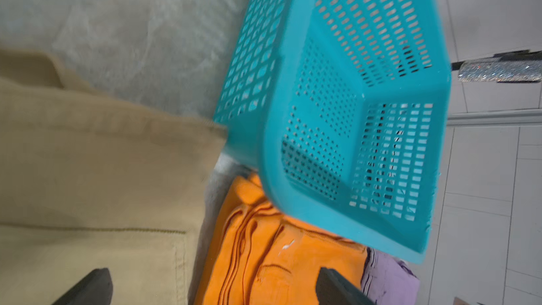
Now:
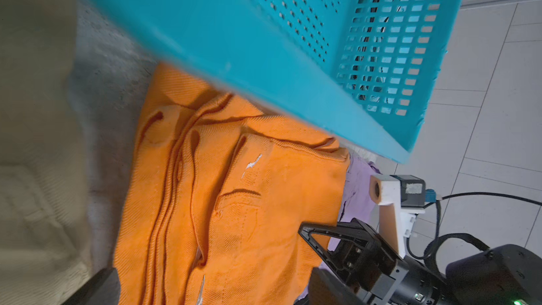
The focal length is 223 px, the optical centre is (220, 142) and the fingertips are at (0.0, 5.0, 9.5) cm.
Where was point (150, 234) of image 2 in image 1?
[220, 289]
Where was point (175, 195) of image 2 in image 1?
[238, 263]
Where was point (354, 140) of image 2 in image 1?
[366, 243]
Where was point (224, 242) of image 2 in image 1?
out of view
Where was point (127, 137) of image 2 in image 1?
[211, 219]
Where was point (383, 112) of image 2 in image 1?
[395, 216]
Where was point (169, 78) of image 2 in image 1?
[243, 187]
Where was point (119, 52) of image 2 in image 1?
[215, 171]
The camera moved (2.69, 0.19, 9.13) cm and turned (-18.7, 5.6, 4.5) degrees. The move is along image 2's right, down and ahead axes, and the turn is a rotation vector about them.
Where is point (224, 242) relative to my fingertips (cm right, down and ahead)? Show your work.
Match in image 1: out of view, so can't triangulate
Estimated depth ≈ 19.5 cm
Right of the camera ≈ 0.4 cm
Down from the camera ≈ 8.2 cm
Offset = (right, down, depth) - fingertips = (0.4, 8.2, 19.5) - (0.0, 5.0, 9.5) = (0.4, 3.2, 10.0) cm
Between the fingers? no
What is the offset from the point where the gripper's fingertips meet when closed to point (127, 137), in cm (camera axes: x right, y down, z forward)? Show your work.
Match in image 1: (211, 219)
Lens distortion: small
With the camera's turn undone = (211, 219) rotated by (18.7, -5.6, -4.5) degrees = (193, 145)
Parallax in x = 193 - 127 = 66 px
Pixels from centre = 193 - 220 = -27 px
Depth = (focal length × move right - pixels from centre × move ahead) / parallax = (223 × 2.69 - (-27) × 9.13) / 66 = (599.87 - (-246.51)) / 66 = 846.38 / 66 = 12.8 cm
Right of the camera = (x - centre x) × depth / focal length = (127 - 220) × 12.8 / 223 = -5.3 cm
Down from the camera = (y - centre y) × depth / focal length = (137 - 142) × 12.8 / 223 = -0.3 cm
Offset = (right, down, depth) - fingertips = (-5.3, -0.3, 12.8) - (0.0, 5.0, 9.5) = (-5.3, -5.3, 3.3) cm
Between the fingers? no
